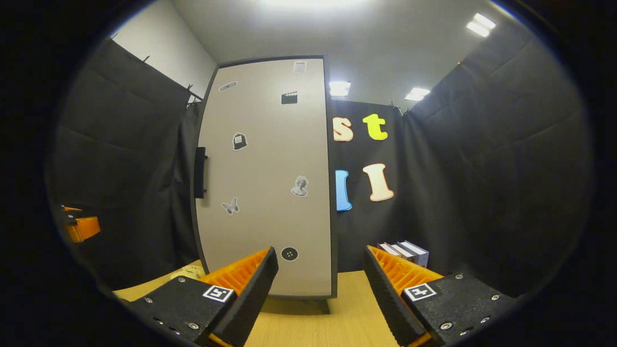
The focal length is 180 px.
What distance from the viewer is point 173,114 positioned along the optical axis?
1.176 metres

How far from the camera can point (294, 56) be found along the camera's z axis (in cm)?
46.6

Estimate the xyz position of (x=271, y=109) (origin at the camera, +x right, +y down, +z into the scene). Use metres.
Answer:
(-0.101, -0.193, 0.448)

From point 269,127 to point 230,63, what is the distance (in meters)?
0.348

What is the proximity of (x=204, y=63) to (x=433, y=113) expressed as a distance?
3.062 metres

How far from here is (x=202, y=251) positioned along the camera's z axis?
463mm

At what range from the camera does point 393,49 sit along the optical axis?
1.798 meters

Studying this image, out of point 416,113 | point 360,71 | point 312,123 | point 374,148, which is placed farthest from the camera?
point 360,71

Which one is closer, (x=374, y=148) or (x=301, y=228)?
(x=301, y=228)

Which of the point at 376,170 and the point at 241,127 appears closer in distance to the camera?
the point at 241,127

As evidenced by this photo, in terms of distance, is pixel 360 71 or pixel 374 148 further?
pixel 360 71

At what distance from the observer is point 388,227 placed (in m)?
1.118

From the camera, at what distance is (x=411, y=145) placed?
118.3 centimetres

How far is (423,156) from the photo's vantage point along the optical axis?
1.029 m

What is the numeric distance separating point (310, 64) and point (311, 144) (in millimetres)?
302

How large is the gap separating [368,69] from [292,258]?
3172mm

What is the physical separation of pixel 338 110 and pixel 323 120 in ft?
3.851

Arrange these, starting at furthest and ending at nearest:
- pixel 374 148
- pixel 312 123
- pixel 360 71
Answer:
1. pixel 360 71
2. pixel 374 148
3. pixel 312 123

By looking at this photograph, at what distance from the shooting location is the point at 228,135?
1.460 feet

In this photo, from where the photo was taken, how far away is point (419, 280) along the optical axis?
0.076 m

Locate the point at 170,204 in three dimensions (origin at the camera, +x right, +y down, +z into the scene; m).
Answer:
(-1.089, 0.285, 1.083)

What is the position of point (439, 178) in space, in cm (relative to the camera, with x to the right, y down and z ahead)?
(76.5, 3.9, 84.7)

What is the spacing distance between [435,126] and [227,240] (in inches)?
48.77
